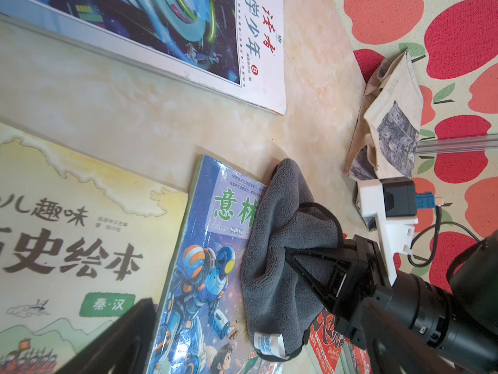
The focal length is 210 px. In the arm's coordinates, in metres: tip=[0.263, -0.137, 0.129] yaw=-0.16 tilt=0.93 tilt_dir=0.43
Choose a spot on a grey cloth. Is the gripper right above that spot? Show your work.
Grey cloth: pixel (283, 305)
Spot straight below the gripper: (155, 253)
Offset right in the picture: about 0.121 m
Offset up in the picture: about -0.074 m
Picture right, in the arm's axes = (cos(yaw), sin(yaw)) = (cos(-0.16), sin(-0.16)) = (0.987, -0.159)
Picture up, in the arm's axes = (-sin(yaw), cos(yaw)) = (0.159, 0.987)
Move = offset right * picture right + offset up * picture up = 0.121 * (0.987, -0.159) + (-0.074) * (0.159, 0.987) = (0.108, -0.092) m
New position = tip + move = (0.263, -0.137) + (0.108, -0.092) = (0.371, -0.229) m
Distance to move = sqrt(0.108^2 + (-0.092)^2) = 0.142 m
Lined up (within 0.02 m)? 0.142 >= 0.02, so no
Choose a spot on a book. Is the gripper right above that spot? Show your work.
Book: pixel (68, 226)
Spot straight below the gripper: (155, 253)
Offset right in the picture: about -0.052 m
Offset up in the picture: about 0.027 m
Picture right, in the arm's axes = (cos(yaw), sin(yaw)) = (cos(-0.16), sin(-0.16)) = (0.987, -0.159)
Picture up, in the arm's axes = (-sin(yaw), cos(yaw)) = (0.159, 0.987)
Move = offset right * picture right + offset up * picture up = -0.052 * (0.987, -0.159) + 0.027 * (0.159, 0.987) = (-0.047, 0.035) m
New position = tip + move = (0.263, -0.137) + (-0.047, 0.035) = (0.216, -0.102) m
Distance to move = sqrt((-0.047)^2 + 0.035^2) = 0.059 m
Lined up (within 0.02 m)? 0.059 >= 0.02, so no
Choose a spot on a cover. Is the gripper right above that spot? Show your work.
Cover: pixel (203, 347)
Spot straight below the gripper: (155, 253)
Offset right in the picture: about 0.044 m
Offset up in the picture: about -0.094 m
Picture right, in the arm's axes = (cos(yaw), sin(yaw)) = (cos(-0.16), sin(-0.16)) = (0.987, -0.159)
Picture up, in the arm's axes = (-sin(yaw), cos(yaw)) = (0.159, 0.987)
Move = offset right * picture right + offset up * picture up = 0.044 * (0.987, -0.159) + (-0.094) * (0.159, 0.987) = (0.028, -0.100) m
New position = tip + move = (0.263, -0.137) + (0.028, -0.100) = (0.291, -0.237) m
Distance to move = sqrt(0.028^2 + (-0.100)^2) = 0.104 m
Lined up (within 0.02 m)? 0.104 >= 0.02, so no
